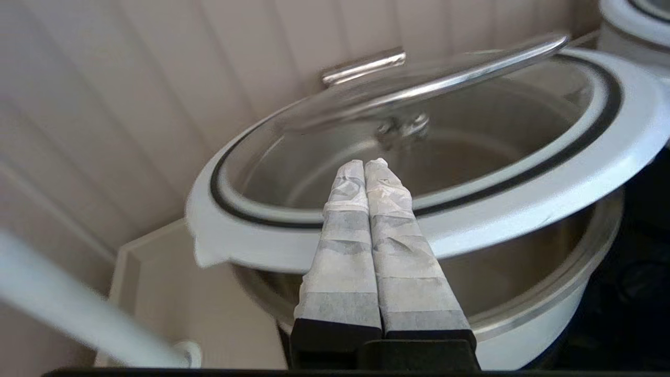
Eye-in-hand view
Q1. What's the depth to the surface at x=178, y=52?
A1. Roughly 40.5 centimeters from the viewpoint.

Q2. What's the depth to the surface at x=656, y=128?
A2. Roughly 15.7 centimeters from the viewpoint.

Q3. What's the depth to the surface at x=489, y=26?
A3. Roughly 50.7 centimeters from the viewpoint.

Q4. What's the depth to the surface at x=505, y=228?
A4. Roughly 13.9 centimeters from the viewpoint.

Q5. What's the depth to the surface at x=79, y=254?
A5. Roughly 47.1 centimeters from the viewpoint.

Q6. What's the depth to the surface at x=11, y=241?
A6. Roughly 21.7 centimeters from the viewpoint.

